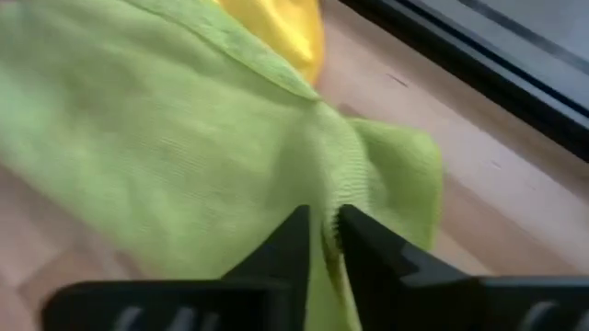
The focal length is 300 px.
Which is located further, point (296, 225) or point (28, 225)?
point (28, 225)

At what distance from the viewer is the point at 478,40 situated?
202 mm

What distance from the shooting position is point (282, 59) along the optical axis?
0.179 metres

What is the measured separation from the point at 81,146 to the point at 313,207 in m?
0.141

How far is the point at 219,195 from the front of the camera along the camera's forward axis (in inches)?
6.22

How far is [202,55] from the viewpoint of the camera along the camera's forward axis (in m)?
0.181

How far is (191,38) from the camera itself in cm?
18.2

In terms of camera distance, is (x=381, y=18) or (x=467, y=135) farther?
(x=381, y=18)

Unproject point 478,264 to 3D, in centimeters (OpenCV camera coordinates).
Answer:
(9.7, 5.3, 16.2)

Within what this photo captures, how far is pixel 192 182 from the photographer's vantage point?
16.0cm

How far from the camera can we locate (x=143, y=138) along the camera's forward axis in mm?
169

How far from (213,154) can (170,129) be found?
0.030 meters

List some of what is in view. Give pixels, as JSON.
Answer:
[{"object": "lime green towel", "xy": [328, 199]}]

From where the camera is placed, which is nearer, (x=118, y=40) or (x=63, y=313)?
(x=63, y=313)

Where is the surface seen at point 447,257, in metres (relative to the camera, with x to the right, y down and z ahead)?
(0.081, 0.049, 0.163)

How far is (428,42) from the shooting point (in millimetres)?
212

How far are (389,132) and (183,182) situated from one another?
11.1 centimetres

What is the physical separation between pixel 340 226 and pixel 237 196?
72 millimetres
